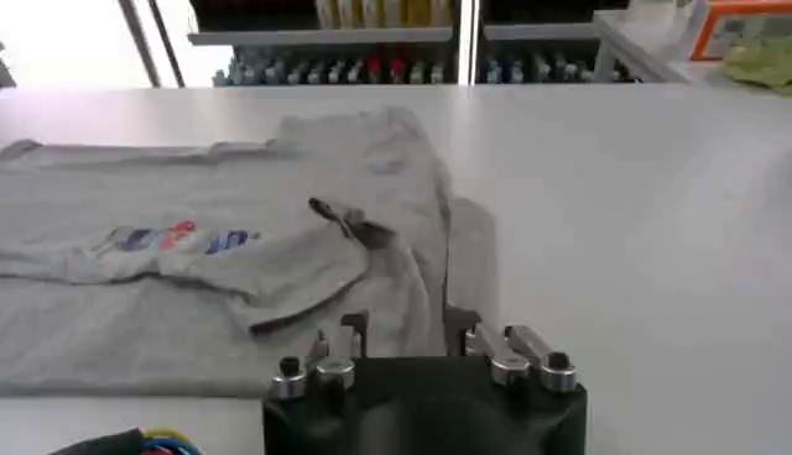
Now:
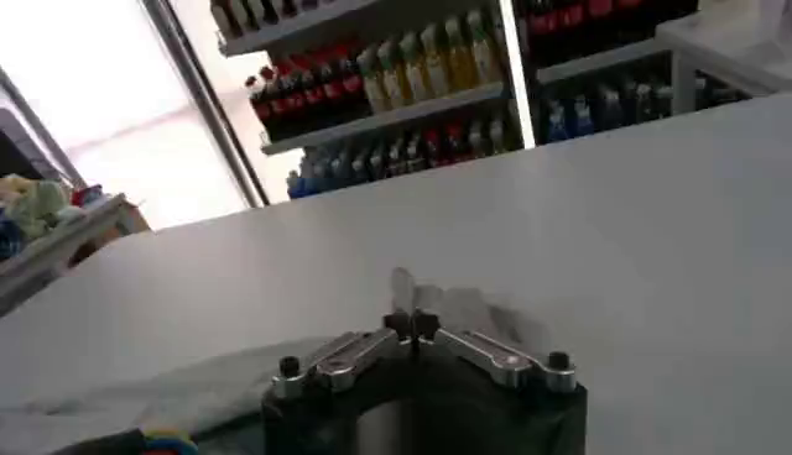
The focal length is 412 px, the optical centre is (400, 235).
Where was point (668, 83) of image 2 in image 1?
[591, 68]
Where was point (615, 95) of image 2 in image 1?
[546, 69]
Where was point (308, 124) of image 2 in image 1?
[247, 21]
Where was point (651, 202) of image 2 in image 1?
[566, 142]
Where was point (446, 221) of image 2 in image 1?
[396, 129]
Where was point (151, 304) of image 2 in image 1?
[75, 157]
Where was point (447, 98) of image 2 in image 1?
[398, 30]
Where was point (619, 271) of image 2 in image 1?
[535, 184]
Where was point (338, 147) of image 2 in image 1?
[274, 57]
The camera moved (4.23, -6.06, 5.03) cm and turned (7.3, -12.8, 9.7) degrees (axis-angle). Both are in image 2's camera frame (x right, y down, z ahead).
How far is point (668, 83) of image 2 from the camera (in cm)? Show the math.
Same point in image 1: (591, 68)
Lens distortion: small
With the camera's turn undone = (591, 68) rotated by (-7.3, 12.8, -9.7) degrees = (673, 69)
Shift in y = 69 - 83 = -14 px
Pixels from centre = 69 - 235 = -166 px
Depth = (focal length × move down - pixels from centre × move ahead) / shift = (412 × (-6.06) - (-166) × 5.03) / (-14) = (-2496.72 - (-834.98)) / (-14) = -1661.74 / (-14) = 118.7 cm
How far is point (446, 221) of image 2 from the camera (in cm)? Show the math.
Same point in image 1: (396, 129)
Lens distortion: small
With the camera's turn undone = (396, 129) rotated by (-7.3, 12.8, -9.7) degrees = (475, 176)
Shift in y = 176 - 221 = -45 px
Pixels from centre = 176 - 235 = -59 px
Depth = (focal length × move down - pixels from centre × move ahead) / shift = (412 × (-6.06) - (-59) × 5.03) / (-45) = (-2496.72 - (-296.77)) / (-45) = -2199.95 / (-45) = 48.9 cm
